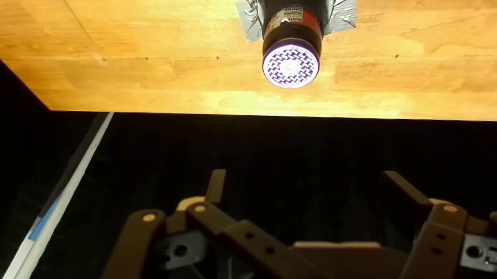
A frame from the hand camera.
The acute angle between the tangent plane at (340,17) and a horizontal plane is 1 degree.
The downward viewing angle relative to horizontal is 35 degrees.
